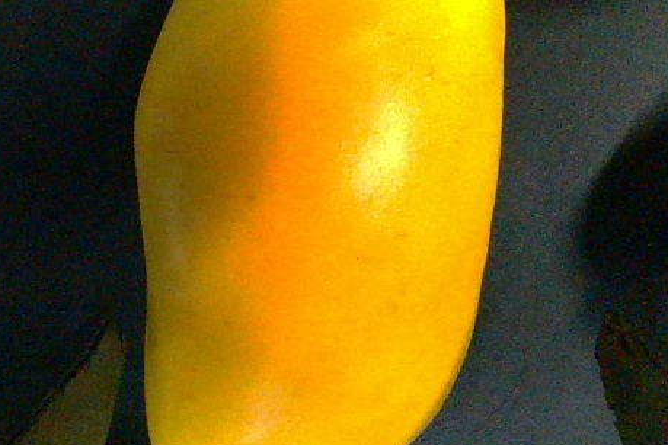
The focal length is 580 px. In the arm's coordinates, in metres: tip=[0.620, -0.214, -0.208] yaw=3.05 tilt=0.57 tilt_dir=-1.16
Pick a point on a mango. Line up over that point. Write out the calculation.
Mango: at (323, 191)
Going straight down, the gripper lands at: (332, 311)
Error right in the image ≈ 0.004 m
Error up in the image ≈ 0.021 m
Image right, in the arm's axes = (cos(yaw), sin(yaw)) = (cos(3.05), sin(3.05)) = (-0.996, 0.091)
Image up, in the arm's axes = (-sin(yaw), cos(yaw)) = (-0.091, -0.996)
Move = error right · image right + error up · image up = 0.004 · (-0.996, 0.091) + 0.021 · (-0.091, -0.996) = (-0.006, -0.021) m
New position = tip + move = (0.620, -0.214) + (-0.006, -0.021) = (0.614, -0.235) m
Distance to move = √((-0.006)² + (-0.021)²) = 0.022 m
Already lined up (within 0.02 m)? 0.022 ≥ 0.02, so no
